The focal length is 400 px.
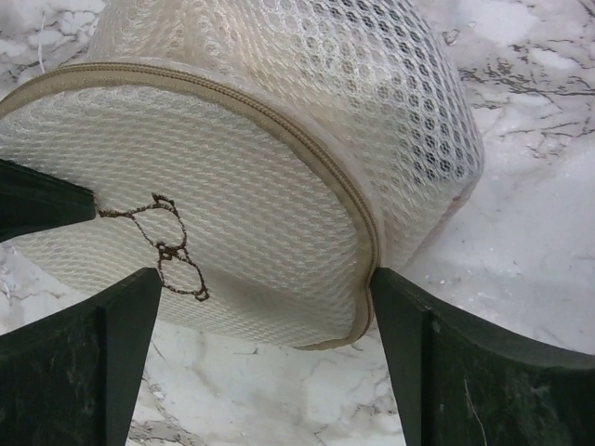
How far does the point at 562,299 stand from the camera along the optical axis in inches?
7.53

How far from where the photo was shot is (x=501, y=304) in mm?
198

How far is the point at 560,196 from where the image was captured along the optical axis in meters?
0.18

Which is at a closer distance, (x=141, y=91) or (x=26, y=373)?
(x=26, y=373)

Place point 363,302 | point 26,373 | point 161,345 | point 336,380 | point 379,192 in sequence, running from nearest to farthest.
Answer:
point 26,373 → point 379,192 → point 363,302 → point 336,380 → point 161,345

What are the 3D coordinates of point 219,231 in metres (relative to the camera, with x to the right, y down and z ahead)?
(-0.029, 0.003, 0.147)

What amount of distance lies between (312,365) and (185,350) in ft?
0.26

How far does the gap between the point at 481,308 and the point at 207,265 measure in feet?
0.44

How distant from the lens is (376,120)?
0.12 meters

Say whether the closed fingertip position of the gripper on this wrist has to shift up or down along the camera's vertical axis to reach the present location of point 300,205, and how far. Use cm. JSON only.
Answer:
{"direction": "up", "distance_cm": 2.5}

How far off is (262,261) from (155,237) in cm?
4.5

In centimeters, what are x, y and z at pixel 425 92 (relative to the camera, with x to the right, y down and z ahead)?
(3.7, -3.8, 11.8)

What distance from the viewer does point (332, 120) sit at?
0.12m

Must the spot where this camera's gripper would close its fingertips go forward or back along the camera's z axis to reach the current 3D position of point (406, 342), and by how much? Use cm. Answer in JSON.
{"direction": "back", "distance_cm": 3.8}

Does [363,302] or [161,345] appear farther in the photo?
[161,345]

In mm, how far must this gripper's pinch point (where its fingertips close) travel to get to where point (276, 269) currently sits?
7

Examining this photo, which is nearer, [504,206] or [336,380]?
[504,206]

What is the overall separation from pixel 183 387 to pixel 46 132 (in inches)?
7.18

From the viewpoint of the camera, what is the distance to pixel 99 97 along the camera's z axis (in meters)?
0.11

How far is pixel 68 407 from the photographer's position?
0.08 m

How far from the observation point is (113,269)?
0.18 metres

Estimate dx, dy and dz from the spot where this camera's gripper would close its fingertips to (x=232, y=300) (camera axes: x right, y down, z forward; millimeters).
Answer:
(-16, 15, 27)

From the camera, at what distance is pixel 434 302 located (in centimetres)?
10.8

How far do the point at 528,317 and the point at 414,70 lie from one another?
5.56 inches

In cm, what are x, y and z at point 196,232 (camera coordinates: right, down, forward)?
(-3.8, 0.4, 15.1)

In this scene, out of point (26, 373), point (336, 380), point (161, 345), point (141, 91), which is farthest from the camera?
point (161, 345)

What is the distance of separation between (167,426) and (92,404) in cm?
18.5
